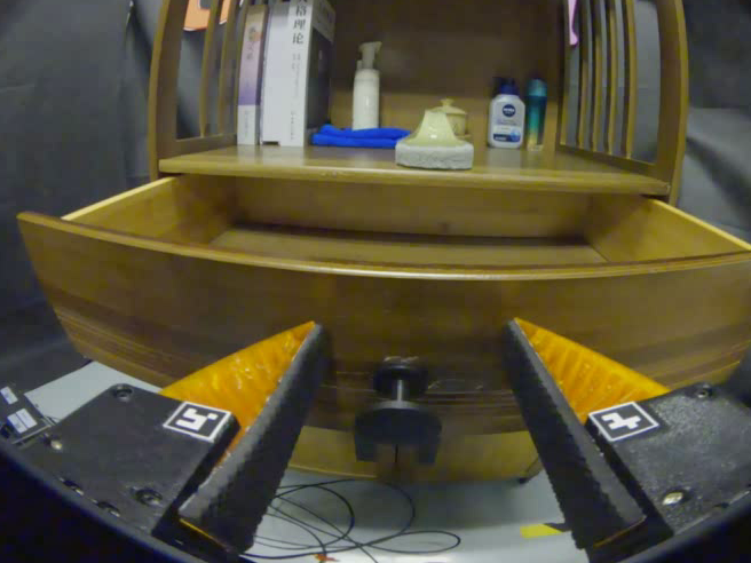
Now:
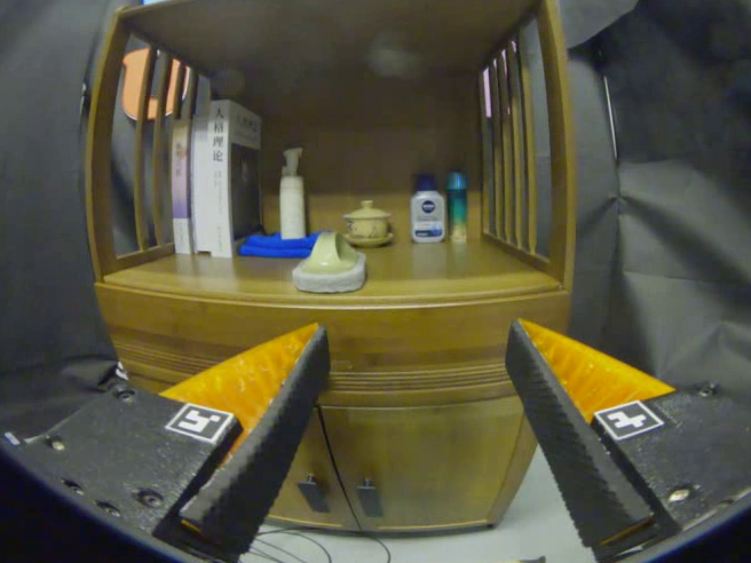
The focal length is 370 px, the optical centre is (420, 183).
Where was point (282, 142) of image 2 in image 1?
[359, 37]
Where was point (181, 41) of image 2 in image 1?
out of view
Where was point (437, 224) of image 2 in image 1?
[516, 130]
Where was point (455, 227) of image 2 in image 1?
[530, 136]
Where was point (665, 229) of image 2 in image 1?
[721, 174]
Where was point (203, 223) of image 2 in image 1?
[273, 110]
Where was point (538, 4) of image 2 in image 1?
out of view
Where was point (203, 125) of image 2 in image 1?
[282, 10]
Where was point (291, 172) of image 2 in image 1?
[367, 65]
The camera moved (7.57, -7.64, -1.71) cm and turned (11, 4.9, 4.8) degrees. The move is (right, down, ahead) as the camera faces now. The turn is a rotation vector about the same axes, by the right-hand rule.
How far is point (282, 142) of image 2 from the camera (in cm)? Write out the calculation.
Same point in image 1: (359, 37)
Lens distortion: too large to triangulate
Depth ≈ 67.0 cm
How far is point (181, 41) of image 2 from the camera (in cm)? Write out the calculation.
Same point in image 1: out of view, so can't triangulate
Depth ≈ 43.1 cm
